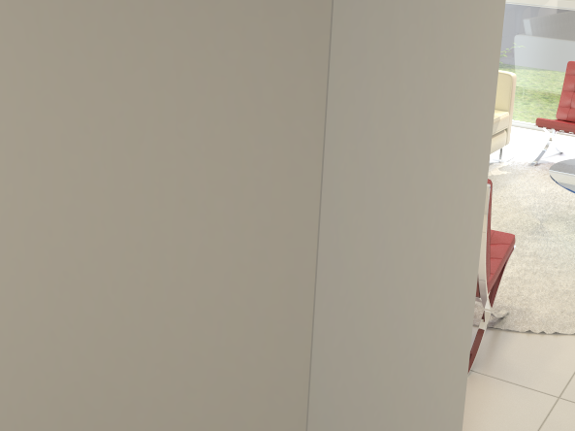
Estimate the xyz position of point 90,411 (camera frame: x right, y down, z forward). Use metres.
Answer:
(-0.39, 0.39, 1.82)

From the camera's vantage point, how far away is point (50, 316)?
5.97 ft

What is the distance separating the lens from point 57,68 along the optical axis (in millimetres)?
1644

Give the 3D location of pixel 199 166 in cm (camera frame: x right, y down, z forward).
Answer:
(-15, -9, 151)

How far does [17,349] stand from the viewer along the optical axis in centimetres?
190

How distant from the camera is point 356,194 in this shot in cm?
149

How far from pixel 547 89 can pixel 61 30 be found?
7.00 m

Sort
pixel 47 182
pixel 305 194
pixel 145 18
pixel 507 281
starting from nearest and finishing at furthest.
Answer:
pixel 305 194
pixel 145 18
pixel 47 182
pixel 507 281

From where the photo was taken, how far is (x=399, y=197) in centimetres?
166

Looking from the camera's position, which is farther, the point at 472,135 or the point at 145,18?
the point at 472,135

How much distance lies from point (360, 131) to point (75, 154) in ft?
1.87

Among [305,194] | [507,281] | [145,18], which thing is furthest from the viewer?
[507,281]

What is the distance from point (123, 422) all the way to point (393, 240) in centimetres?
64

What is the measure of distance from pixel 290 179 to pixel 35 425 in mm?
890

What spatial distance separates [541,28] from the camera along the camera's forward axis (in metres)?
7.81

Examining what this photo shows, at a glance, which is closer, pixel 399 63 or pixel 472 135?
pixel 399 63

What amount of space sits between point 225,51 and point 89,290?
0.59 metres

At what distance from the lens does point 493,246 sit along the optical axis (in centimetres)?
391

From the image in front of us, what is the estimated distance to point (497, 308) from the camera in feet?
13.6

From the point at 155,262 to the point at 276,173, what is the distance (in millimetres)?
336

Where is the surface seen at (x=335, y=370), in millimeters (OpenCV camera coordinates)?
(88, 273, 1572)

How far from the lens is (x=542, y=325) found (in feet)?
13.1

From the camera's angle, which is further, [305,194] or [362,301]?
[362,301]
